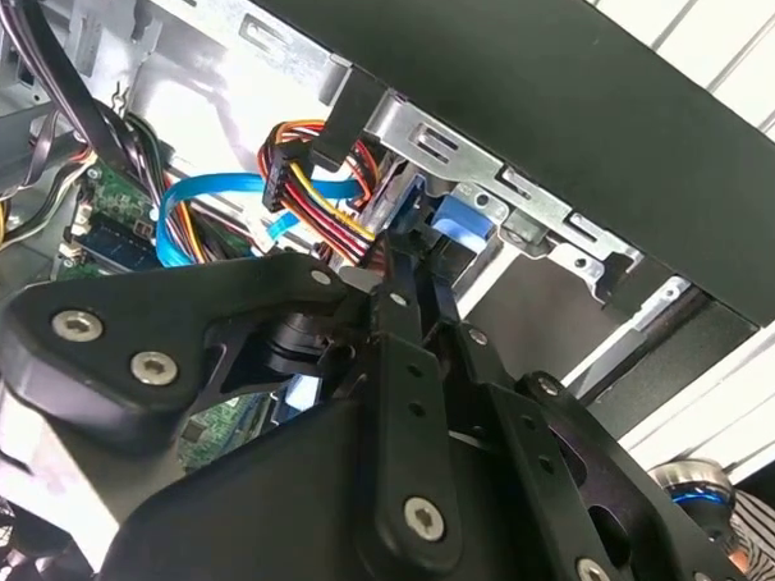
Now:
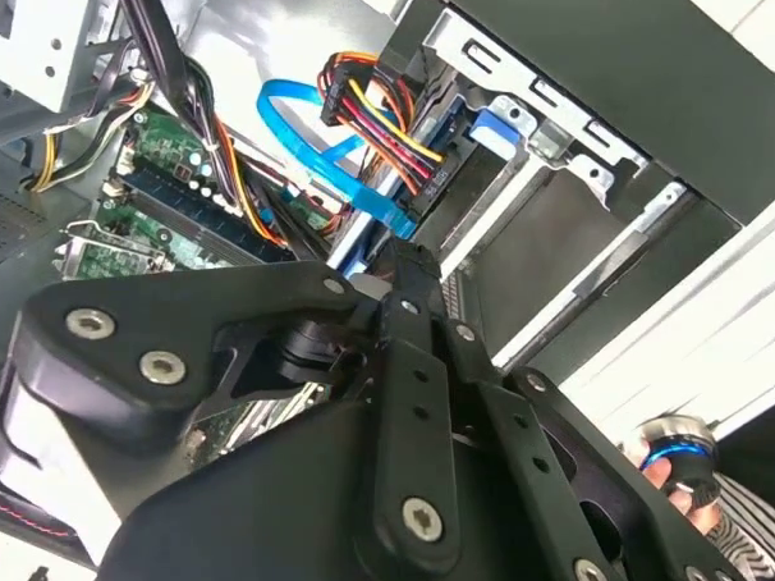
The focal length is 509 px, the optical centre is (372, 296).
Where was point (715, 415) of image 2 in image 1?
[731, 458]
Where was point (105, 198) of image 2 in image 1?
[65, 257]
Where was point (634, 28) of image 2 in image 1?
[619, 111]
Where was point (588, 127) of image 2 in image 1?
[570, 219]
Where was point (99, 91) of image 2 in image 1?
[34, 158]
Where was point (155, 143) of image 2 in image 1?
[113, 199]
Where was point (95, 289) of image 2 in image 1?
on the gripper
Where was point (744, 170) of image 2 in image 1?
[761, 266]
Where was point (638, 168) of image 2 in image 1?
[632, 261]
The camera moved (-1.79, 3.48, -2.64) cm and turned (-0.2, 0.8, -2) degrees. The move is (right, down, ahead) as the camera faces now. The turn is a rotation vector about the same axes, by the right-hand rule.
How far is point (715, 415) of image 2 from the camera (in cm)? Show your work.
Same point in image 1: (731, 458)
Lens distortion: small
With the camera's turn undone = (731, 458) rotated by (0.2, -0.8, 2) degrees = (714, 467)
Disparity in y = 467 - 415 = 52 px
Pixels from centre = 467 - 296 = 171 px
Depth = (focal length · move down - pixels from centre · move ahead) / disparity = (509 · 3.48 - 171 · (-2.64)) / 52 = (1771.32 - (-451.44)) / 52 = 2222.76 / 52 = 42.7 cm
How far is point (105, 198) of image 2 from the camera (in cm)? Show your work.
Same point in image 1: (65, 257)
Lens distortion: small
With the camera's turn undone = (65, 257) rotated by (0.2, -0.8, 2) degrees = (57, 244)
Disparity in x = 57 - 105 = -48 px
Pixels from centre = 57 - 372 = -315 px
Depth = (focal length · move right - pixels from centre · move ahead) / disparity = (509 · (-1.79) - (-315) · (-2.64)) / (-48) = (-911.11 - 831.6) / (-48) = -1742.71 / (-48) = 36.3 cm
